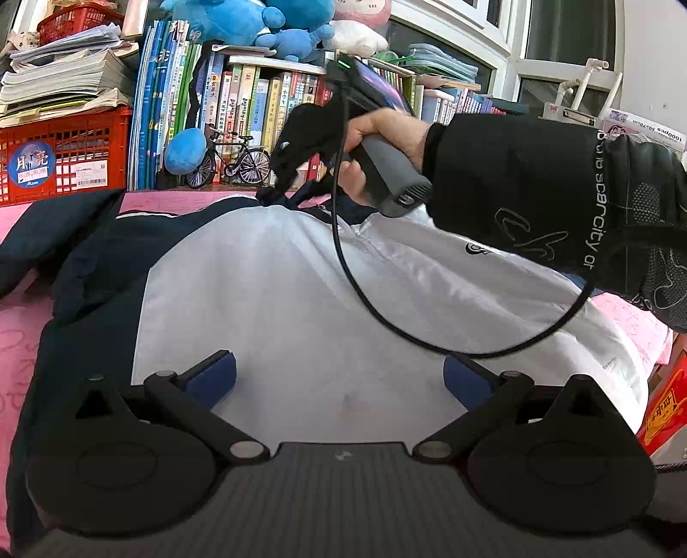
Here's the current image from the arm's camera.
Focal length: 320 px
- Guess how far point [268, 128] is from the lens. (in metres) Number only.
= 0.543
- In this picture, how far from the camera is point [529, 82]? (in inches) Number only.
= 32.0
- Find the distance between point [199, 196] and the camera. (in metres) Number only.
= 0.423
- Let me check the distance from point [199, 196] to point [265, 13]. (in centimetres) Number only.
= 36.2
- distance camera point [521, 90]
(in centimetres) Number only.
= 84.9
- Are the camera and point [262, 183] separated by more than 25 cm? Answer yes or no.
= yes
